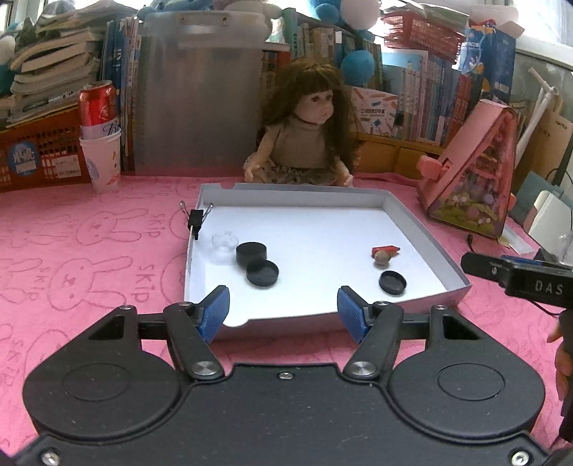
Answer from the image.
Operator: Check whether the distance from the camera to pixel [412, 197] is below 20 cm. (Y/N)
Robot: N
Operator: Check whether the distance from the camera to pixel [419, 198] is below 100 cm. (Y/N)
Robot: Y
Operator: Check whether the distance from the camera to pixel [435, 46] is below 21 cm. (Y/N)
Robot: N
Operator: Check whether the distance from the camera to pixel [443, 218] is below 32 cm. (Y/N)
Robot: N
Operator: Check whether the distance from the camera to pixel [494, 173] is below 70 cm. (Y/N)
Robot: Y
Operator: Check whether the distance from the camera to pixel [439, 37] is below 20 cm. (Y/N)
Robot: N
